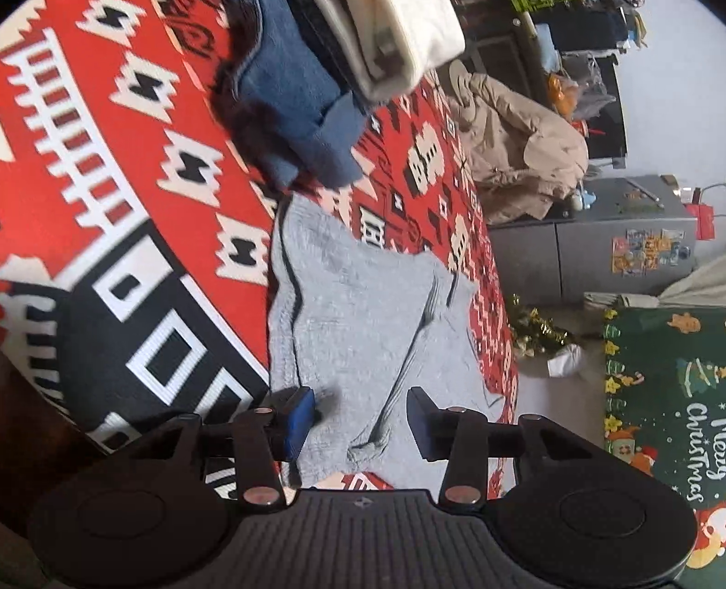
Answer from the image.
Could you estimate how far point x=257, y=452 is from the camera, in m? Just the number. 0.075
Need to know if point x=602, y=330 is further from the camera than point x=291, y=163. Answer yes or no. Yes
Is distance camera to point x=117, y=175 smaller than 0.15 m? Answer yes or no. Yes
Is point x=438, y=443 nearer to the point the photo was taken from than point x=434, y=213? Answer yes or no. Yes
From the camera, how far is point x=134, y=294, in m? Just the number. 0.100
